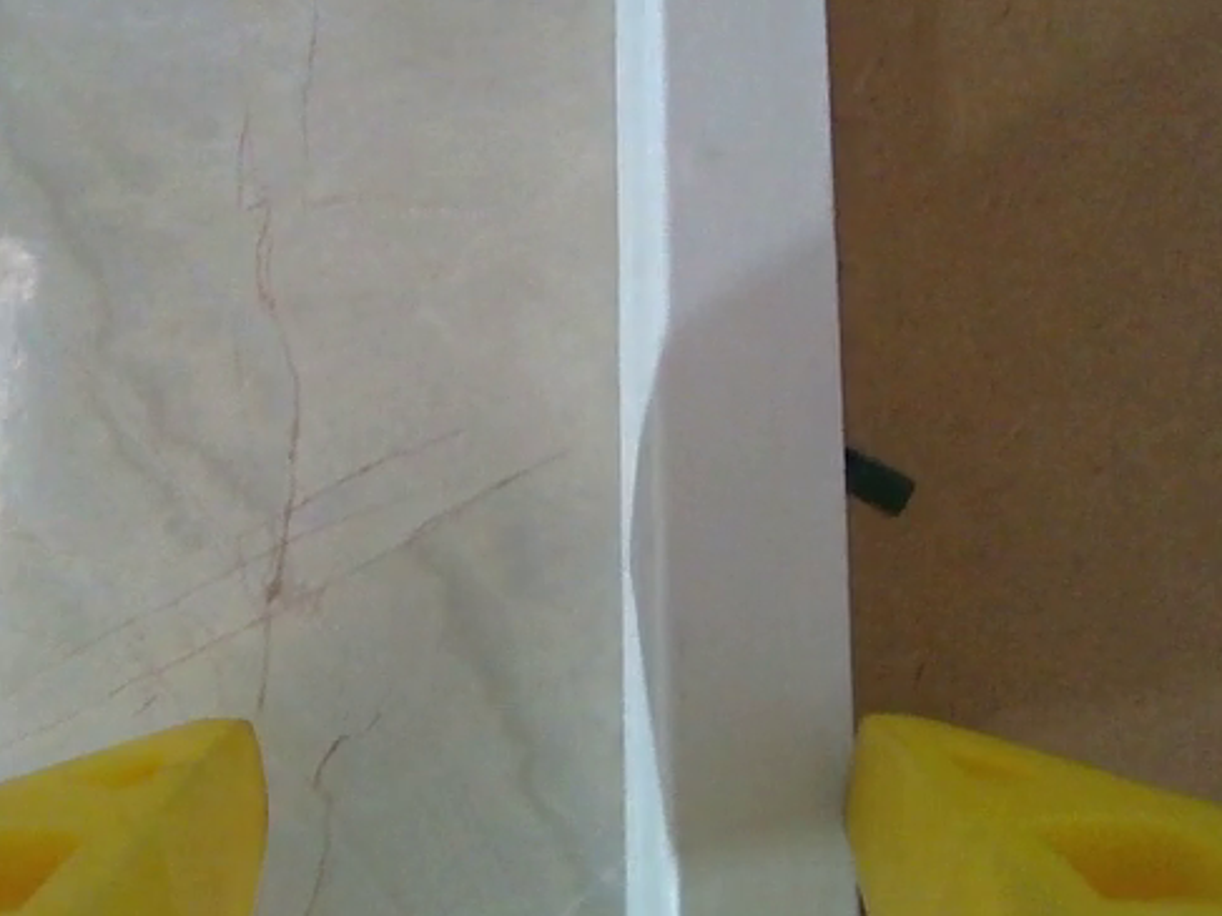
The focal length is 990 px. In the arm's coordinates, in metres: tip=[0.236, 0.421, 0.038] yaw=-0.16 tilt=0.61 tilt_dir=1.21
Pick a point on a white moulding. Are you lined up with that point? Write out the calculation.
White moulding: at (736, 623)
Going straight down, the gripper lands at: (526, 729)
Offset right in the image ≈ 0.018 m
Offset up in the image ≈ 0.014 m
Image right, in the arm's axes = (cos(yaw), sin(yaw)) = (cos(-0.16), sin(-0.16)) = (0.987, -0.159)
Image up, in the arm's axes = (-sin(yaw), cos(yaw)) = (0.159, 0.987)
Move = offset right · image right + offset up · image up = 0.018 · (0.987, -0.159) + 0.014 · (0.159, 0.987) = (0.020, 0.011) m
New position = tip + move = (0.236, 0.421) + (0.020, 0.011) = (0.256, 0.432) m
Distance to move = √(0.020² + 0.011²) = 0.023 m
Lined up (within 0.02 m)? 0.023 ≥ 0.02, so no
